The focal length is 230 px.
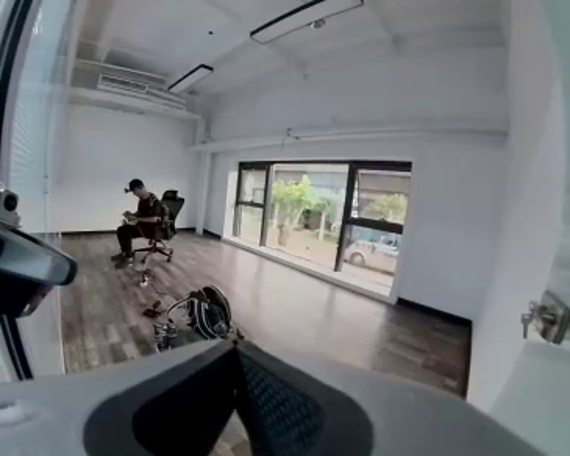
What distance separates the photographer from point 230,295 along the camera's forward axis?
2.509 meters

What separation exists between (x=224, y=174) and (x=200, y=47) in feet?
8.314

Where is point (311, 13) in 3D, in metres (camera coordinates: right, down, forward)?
(0.321, -1.916, 1.718)

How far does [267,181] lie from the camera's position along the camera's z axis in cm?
444.6

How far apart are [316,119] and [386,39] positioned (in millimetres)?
1445

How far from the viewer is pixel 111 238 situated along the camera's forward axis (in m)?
3.651

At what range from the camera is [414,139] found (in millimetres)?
2654

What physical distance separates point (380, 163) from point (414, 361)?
2.371m

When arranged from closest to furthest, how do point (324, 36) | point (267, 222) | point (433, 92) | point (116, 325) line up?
point (116, 325) < point (433, 92) < point (324, 36) < point (267, 222)

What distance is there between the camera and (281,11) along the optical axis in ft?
7.414

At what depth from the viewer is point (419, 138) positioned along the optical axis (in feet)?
8.587

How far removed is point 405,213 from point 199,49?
3.804 meters

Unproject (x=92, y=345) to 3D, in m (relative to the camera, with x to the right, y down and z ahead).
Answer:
(-1.306, 0.855, 1.222)

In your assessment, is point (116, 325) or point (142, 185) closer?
point (116, 325)

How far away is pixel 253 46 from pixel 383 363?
13.343ft

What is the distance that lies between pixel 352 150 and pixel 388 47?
1456 millimetres

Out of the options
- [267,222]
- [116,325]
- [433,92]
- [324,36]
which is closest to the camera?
[116,325]

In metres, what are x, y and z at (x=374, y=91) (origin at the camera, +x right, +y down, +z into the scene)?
(1.183, -1.712, 2.762)

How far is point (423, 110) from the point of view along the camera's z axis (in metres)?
2.422

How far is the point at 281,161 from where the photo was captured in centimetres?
423.6

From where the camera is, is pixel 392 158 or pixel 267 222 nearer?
pixel 392 158

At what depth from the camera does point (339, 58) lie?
117.79 inches

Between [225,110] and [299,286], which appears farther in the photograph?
[225,110]
